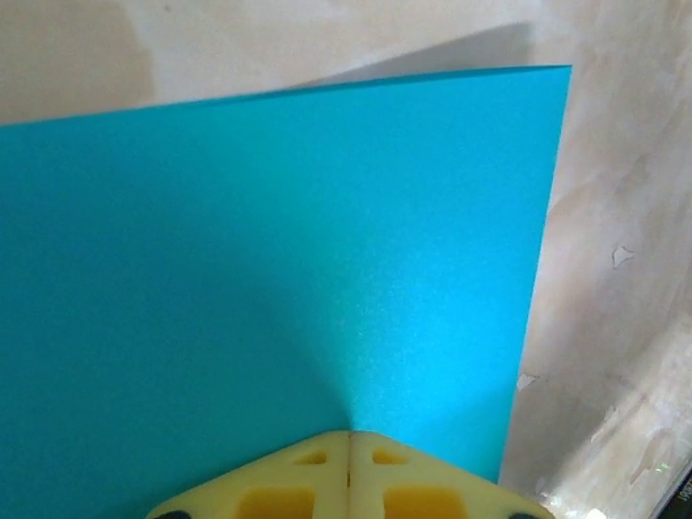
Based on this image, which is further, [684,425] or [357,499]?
[684,425]

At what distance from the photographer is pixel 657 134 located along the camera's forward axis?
0.15m

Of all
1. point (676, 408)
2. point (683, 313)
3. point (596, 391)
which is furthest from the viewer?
point (676, 408)

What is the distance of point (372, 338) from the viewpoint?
0.09 m

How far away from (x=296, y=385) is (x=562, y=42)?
0.276 ft

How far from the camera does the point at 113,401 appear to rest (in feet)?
0.20

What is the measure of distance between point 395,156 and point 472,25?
0.092 feet

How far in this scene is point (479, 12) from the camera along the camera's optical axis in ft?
0.28

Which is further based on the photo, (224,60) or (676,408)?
(676,408)

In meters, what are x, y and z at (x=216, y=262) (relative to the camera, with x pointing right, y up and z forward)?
(-0.016, 0.000, 0.063)

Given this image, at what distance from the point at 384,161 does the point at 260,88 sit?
0.02 meters

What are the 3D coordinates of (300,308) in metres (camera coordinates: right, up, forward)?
(-0.006, -0.007, 0.074)

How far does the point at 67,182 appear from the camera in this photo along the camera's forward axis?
5.1cm

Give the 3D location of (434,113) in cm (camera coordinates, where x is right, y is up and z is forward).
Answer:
(1.3, 2.2, 7.7)

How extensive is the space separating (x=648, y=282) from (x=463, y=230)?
12.5 centimetres

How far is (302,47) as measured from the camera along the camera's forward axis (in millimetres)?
65

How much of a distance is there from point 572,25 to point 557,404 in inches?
4.26

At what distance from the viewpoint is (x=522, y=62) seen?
0.10 metres

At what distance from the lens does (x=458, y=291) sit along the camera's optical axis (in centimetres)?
9.5

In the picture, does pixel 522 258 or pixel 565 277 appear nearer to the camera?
pixel 522 258

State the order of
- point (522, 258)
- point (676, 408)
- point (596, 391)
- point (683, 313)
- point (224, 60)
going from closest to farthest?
point (224, 60) → point (522, 258) → point (596, 391) → point (683, 313) → point (676, 408)

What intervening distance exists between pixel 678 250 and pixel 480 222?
143 millimetres

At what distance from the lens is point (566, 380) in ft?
0.51
